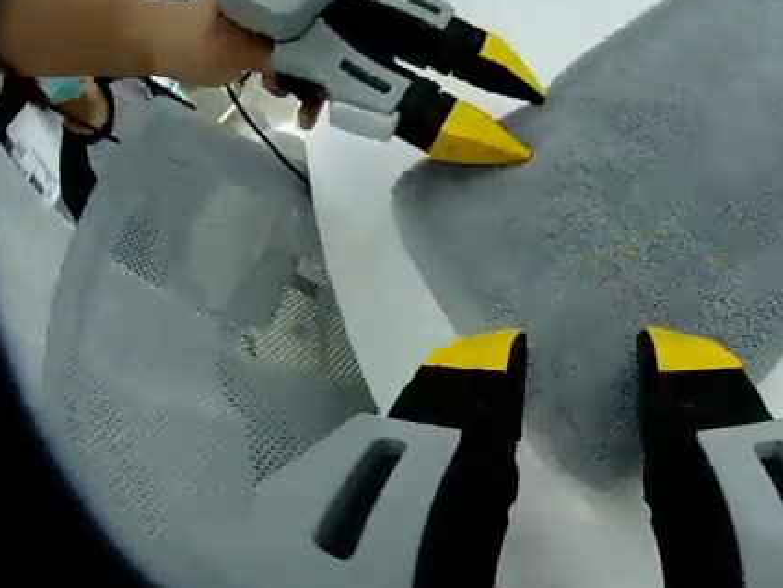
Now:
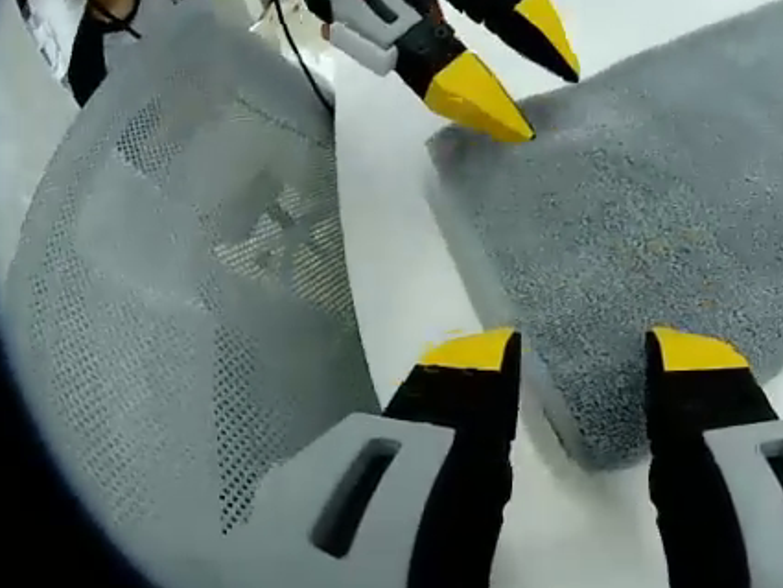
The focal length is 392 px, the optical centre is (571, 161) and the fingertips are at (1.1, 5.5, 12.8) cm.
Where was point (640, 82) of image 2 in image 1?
[591, 84]
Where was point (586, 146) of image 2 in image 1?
[542, 162]
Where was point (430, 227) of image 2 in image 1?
[413, 277]
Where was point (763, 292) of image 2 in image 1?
[749, 272]
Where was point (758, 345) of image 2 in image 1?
[752, 329]
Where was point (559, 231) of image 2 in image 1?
[526, 254]
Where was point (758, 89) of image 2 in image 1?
[715, 61]
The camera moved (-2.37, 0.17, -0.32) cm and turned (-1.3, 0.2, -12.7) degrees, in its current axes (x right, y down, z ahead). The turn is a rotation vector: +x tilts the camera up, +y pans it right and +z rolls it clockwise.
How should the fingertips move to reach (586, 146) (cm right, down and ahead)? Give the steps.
In image 1: (542, 162)
Lens distortion: small
Corrected for the turn = (542, 162) rotated by (1.3, -0.2, 12.7) degrees = (542, 147)
Parallax in x = 542 - 586 = -44 px
Pixels from centre = 542 - 571 = -29 px
Depth = (focal length · move right - pixels from centre · move ahead) / parallax = (392 · (-2.37) - (-29) · (-0.32)) / (-44) = (-929.04 - 9.28) / (-44) = -938.32 / (-44) = 21.3 cm
Right of the camera = (x - centre x) · depth / focal length = (586 - 571) · 21.3 / 392 = 0.8 cm
Down from the camera = (y - centre y) · depth / focal length = (146 - 161) · 21.3 / 392 = -0.8 cm
From the fingertips = (right, down, depth) - fingertips = (0.8, -0.8, 21.3) - (1.1, 5.5, 12.8) = (-0.3, -6.3, 8.5) cm
Between the fingers? no
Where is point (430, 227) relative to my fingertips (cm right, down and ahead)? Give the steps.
In image 1: (413, 277)
Lens distortion: too large to triangulate
Depth ≈ 19.8 cm
Right of the camera ≈ -7.5 cm
Down from the camera ≈ 3.5 cm
From the fingertips = (right, down, depth) - fingertips = (-7.5, 3.5, 19.8) - (1.1, 5.5, 12.8) = (-8.6, -2.0, 7.0) cm
Between the fingers? no
